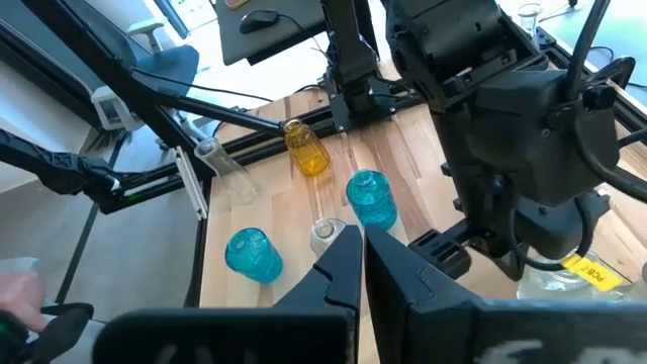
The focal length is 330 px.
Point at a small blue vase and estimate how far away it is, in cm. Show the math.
Pixel: (369, 195)
Opposite edges: (352, 206), (391, 194)
Span in the image = sqrt((391 - 352)**2 + (206 - 194)**2) = 41 px
True span ~ 6.0 cm
Depth = focal length * true span / span in the image = 330 * 6.0 / 41 = 48.3 cm
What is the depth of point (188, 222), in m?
1.87
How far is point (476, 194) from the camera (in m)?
0.28
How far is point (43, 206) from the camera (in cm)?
250.5
